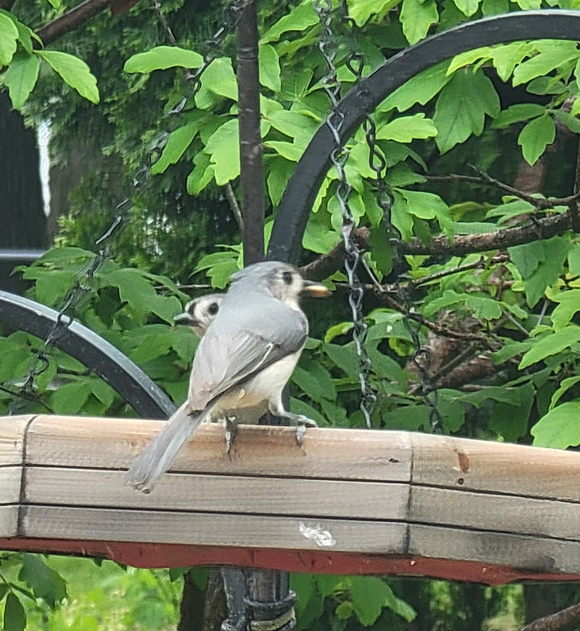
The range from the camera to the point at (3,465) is 69.9 cm.
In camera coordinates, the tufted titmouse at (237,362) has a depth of 74.7 cm.
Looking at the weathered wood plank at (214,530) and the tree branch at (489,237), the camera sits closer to the weathered wood plank.
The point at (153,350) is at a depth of 100.3 cm.
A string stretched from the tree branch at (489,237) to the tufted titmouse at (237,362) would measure 41.0 cm.
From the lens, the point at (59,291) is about 104.0 cm away.
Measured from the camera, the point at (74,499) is 68.8 cm away.
